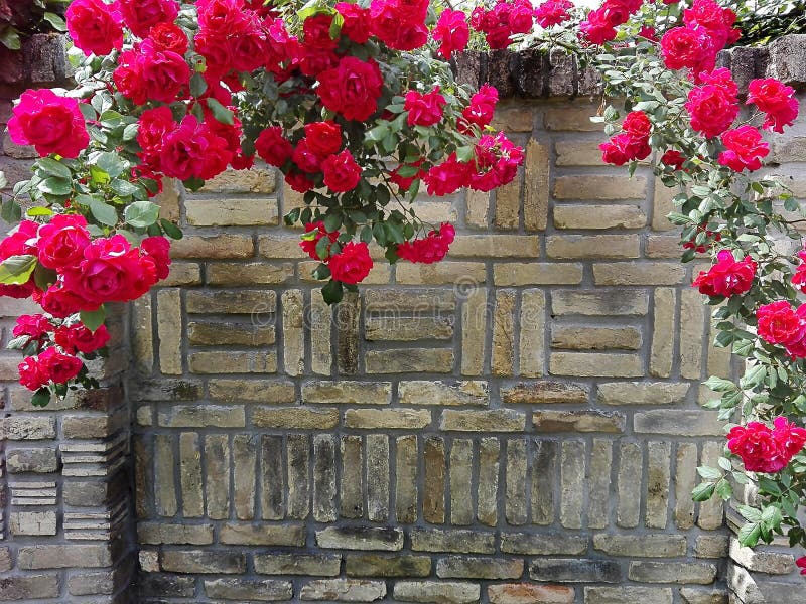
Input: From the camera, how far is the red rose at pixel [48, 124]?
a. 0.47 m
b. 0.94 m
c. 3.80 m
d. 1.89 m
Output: b.
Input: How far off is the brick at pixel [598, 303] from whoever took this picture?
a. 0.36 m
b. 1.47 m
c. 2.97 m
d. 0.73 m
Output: b.
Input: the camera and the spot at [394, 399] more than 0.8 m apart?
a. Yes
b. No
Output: a.
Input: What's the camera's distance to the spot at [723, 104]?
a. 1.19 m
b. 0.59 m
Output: a.
